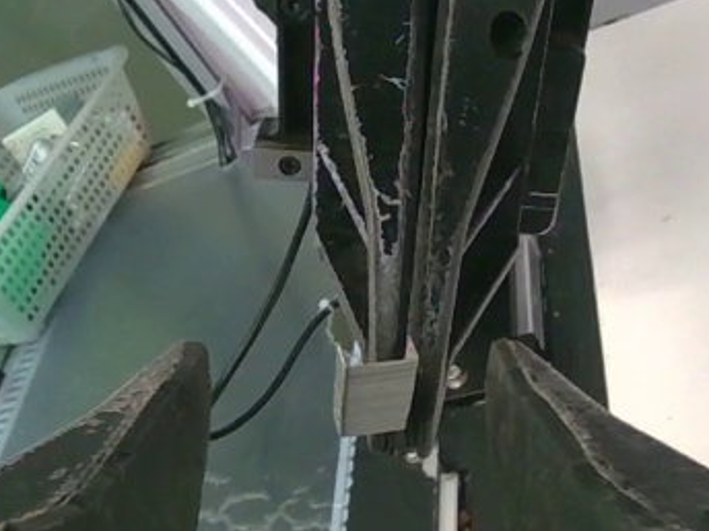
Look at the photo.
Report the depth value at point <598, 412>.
4.3 inches
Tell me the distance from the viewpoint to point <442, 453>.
20.4 inches
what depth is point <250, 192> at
31.9 inches
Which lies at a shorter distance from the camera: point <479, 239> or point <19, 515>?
point <19, 515>
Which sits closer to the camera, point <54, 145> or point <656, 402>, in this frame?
point <656, 402>
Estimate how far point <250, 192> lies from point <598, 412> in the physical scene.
28.2 inches
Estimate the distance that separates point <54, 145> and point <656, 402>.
23.6 inches
